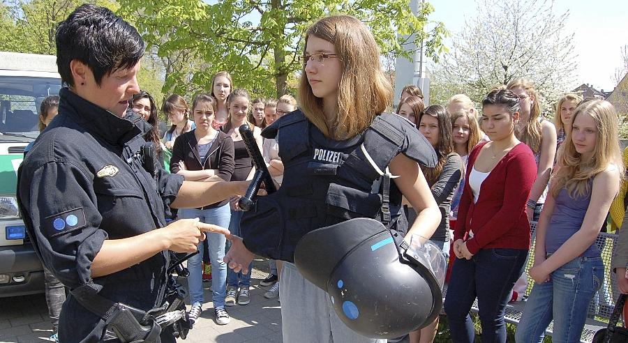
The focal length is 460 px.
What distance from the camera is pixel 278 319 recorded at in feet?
16.0

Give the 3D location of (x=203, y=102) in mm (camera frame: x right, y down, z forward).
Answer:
(-1202, -747, 5031)

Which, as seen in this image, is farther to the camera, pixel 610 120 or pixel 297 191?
pixel 610 120

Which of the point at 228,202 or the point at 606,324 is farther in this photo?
the point at 228,202

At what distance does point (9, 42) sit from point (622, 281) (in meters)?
20.5

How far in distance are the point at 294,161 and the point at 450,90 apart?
2581 cm

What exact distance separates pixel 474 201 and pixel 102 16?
9.17 ft

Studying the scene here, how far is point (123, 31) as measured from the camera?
5.72 ft

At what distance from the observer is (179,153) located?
16.5 ft

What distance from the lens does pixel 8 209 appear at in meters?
4.27

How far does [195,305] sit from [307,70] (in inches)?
141

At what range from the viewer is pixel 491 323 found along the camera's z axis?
3.22 meters

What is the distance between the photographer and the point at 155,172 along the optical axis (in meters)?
2.09

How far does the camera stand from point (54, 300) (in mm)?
4090

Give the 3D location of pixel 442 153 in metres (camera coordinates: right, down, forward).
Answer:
(1.11, -0.15, 4.00)

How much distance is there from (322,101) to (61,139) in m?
1.07

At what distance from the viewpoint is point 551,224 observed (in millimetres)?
3197

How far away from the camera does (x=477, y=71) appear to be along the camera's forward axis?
23656 mm

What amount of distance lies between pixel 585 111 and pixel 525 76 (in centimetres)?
2173

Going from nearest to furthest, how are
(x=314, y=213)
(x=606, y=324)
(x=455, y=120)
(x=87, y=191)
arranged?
(x=87, y=191), (x=314, y=213), (x=606, y=324), (x=455, y=120)

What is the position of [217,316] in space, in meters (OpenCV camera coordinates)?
(-1.00, 1.51, 4.80)

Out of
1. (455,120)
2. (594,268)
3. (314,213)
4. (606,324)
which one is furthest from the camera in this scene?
(455,120)

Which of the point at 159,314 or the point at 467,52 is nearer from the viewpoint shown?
the point at 159,314
